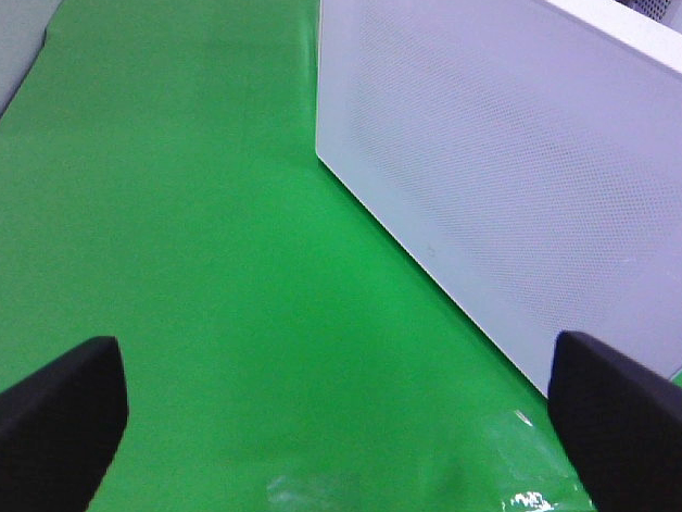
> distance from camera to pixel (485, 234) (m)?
I'd say 0.377 metres.
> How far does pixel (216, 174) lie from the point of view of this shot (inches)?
The camera is 21.3 inches from pixel (216, 174).
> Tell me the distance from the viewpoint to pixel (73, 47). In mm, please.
Maybe 687 millimetres.
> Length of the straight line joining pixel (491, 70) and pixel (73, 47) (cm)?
~59.4 centimetres
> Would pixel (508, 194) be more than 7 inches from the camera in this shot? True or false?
True.
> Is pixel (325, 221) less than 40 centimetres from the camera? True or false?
False.
